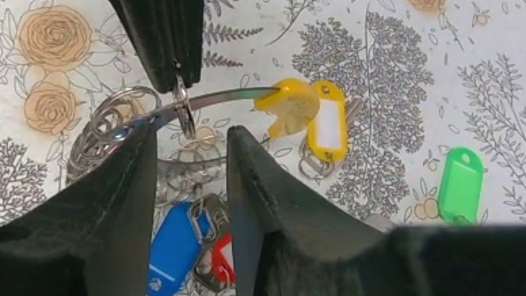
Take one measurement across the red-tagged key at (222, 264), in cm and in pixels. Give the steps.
Physical size ≈ 2.1 cm
Edges: (219, 237), (224, 282)
Size in pixels = sqrt((224 - 219)^2 + (282 - 237)^2) = 45 px
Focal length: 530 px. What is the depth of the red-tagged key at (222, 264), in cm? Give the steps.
Distance = focal length * physical size / size in pixels = 530 * 2.1 / 45 = 24.7 cm
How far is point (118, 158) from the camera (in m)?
0.116
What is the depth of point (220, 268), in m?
0.255
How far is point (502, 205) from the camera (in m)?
0.300
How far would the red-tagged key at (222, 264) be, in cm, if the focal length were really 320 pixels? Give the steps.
Distance = focal length * physical size / size in pixels = 320 * 2.1 / 45 = 14.9 cm
